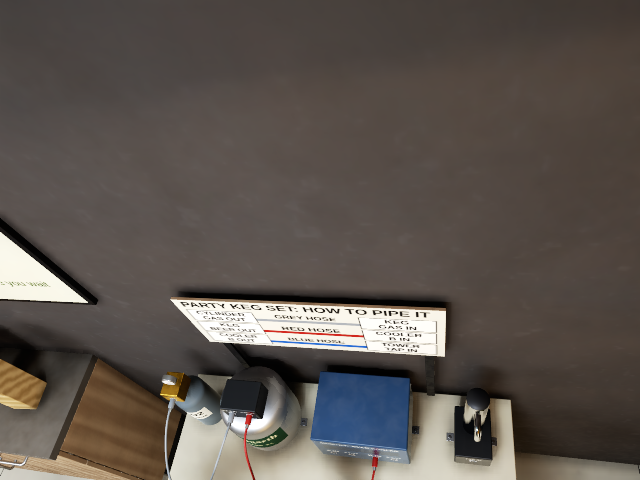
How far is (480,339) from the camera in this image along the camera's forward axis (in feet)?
3.953

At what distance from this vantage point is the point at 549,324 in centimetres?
108.8

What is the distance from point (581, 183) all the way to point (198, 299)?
0.856 m

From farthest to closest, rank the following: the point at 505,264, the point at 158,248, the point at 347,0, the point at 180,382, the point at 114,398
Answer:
the point at 114,398 → the point at 180,382 → the point at 158,248 → the point at 505,264 → the point at 347,0

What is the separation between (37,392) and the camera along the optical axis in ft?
5.583

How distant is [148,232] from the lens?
3.313 feet

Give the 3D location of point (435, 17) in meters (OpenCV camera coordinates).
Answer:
(0.128, -0.246, 0.536)

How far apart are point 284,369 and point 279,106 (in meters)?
1.130

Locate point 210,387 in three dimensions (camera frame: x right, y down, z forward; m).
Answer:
(-0.355, 0.478, 1.569)

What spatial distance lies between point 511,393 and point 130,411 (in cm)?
148.0

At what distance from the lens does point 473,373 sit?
1.401 metres

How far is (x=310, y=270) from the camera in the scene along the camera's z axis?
1043 mm

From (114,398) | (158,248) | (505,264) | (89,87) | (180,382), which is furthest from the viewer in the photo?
(114,398)

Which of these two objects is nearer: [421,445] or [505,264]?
[505,264]

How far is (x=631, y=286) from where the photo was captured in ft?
3.005

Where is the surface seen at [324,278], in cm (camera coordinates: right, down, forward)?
(1.0, 8.4, 106.3)

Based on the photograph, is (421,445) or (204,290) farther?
(421,445)

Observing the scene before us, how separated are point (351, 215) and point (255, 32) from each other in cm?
36.9

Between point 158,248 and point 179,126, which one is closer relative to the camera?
point 179,126

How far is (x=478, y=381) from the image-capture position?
1448mm

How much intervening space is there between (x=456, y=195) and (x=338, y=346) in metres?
0.649

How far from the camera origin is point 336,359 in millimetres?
1469

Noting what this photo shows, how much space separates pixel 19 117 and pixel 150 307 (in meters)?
0.687
